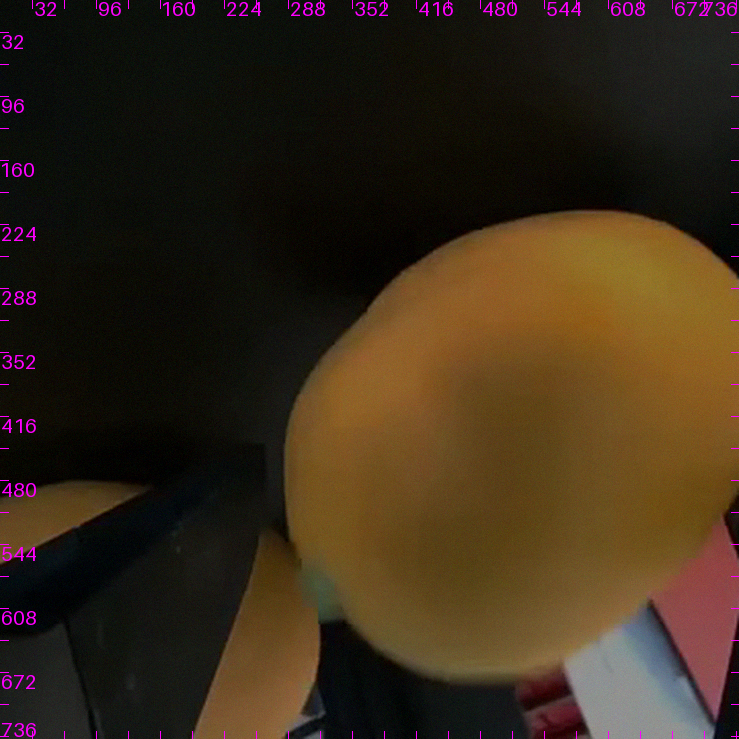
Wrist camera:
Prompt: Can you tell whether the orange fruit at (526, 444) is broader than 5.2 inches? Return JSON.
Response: {"result": false}

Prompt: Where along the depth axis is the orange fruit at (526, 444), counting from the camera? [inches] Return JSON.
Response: {"result_in": 3}

